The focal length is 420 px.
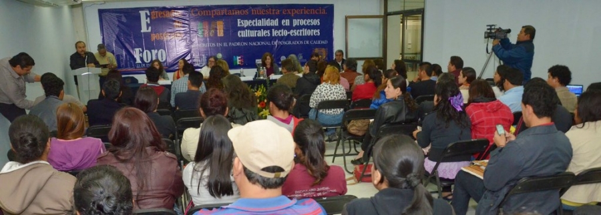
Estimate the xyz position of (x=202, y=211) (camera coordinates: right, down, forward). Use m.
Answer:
(-0.30, 0.32, 1.29)

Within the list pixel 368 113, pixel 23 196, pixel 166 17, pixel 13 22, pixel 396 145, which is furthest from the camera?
pixel 166 17

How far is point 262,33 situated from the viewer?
948 centimetres

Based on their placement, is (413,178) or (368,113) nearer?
(413,178)

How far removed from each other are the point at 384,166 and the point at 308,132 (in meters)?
0.73

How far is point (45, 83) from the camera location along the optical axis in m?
3.77

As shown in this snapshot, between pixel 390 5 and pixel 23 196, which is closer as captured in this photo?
pixel 23 196

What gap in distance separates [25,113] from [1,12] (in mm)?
1332

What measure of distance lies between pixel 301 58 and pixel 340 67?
1686 millimetres

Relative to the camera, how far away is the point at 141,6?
8914 mm

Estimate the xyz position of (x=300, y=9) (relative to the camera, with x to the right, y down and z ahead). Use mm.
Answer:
(8, -2218, 9523)

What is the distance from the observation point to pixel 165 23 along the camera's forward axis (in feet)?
29.8

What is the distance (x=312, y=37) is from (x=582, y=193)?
778 centimetres

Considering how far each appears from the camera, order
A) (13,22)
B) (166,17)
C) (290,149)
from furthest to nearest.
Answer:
(166,17), (13,22), (290,149)

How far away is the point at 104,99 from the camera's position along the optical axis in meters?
3.88

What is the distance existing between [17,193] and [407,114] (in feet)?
9.71

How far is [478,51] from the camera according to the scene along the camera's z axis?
7.59m

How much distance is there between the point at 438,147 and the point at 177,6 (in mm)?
7374

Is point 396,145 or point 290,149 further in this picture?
point 396,145

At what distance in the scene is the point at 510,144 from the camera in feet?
7.25

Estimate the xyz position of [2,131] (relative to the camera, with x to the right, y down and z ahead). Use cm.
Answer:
(-340, 27, 482)

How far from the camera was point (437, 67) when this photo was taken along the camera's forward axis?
6027 millimetres

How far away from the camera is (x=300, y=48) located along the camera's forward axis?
977cm
